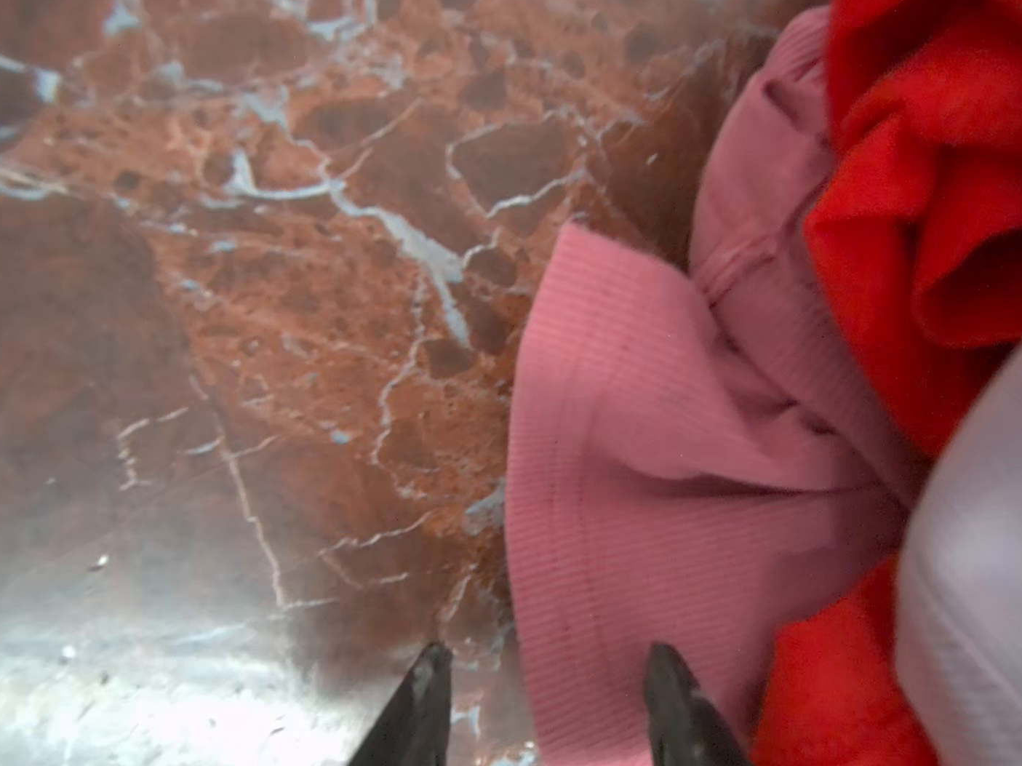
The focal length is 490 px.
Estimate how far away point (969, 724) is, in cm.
7.3
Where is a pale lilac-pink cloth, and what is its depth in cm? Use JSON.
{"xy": [713, 468], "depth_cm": 9.2}
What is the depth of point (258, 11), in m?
0.09
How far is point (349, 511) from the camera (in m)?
0.10
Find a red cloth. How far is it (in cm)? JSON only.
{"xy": [844, 759], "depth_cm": 8.2}
